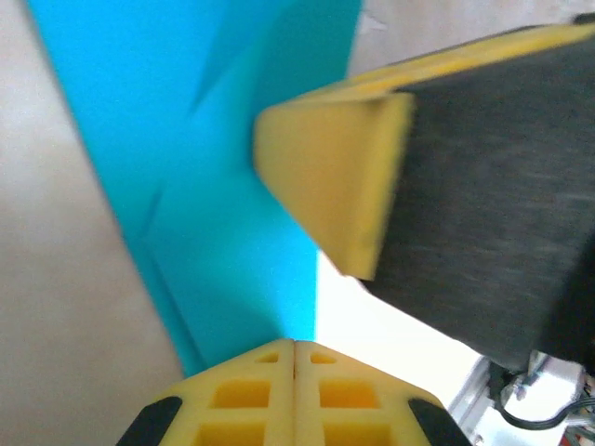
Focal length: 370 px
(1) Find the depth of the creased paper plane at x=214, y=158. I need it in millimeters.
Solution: ~78 mm.
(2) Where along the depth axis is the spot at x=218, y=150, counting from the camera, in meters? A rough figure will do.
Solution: ~0.08 m.
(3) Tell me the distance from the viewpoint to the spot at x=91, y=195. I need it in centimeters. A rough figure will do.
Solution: ~7 cm.
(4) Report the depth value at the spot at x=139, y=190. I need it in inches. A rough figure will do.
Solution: ~3 in.
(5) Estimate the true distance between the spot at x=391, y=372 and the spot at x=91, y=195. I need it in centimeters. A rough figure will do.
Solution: ~14 cm.
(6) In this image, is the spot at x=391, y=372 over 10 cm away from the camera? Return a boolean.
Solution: True
